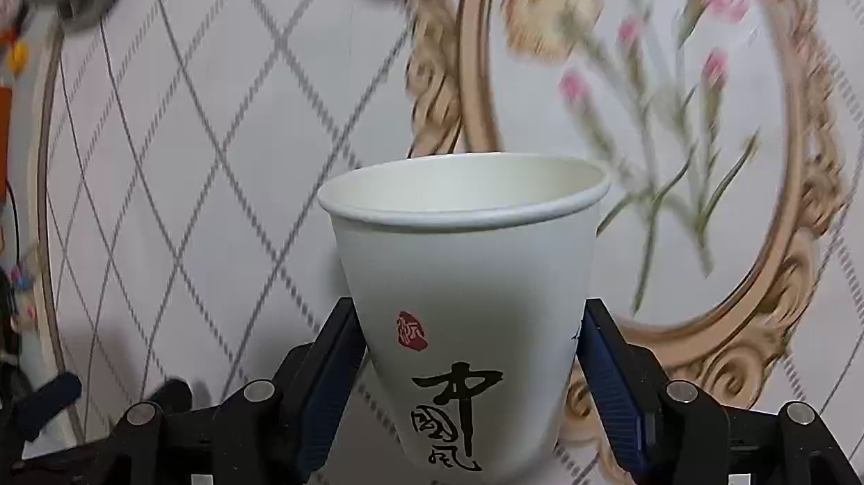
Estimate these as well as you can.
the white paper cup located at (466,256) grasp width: 5 cm
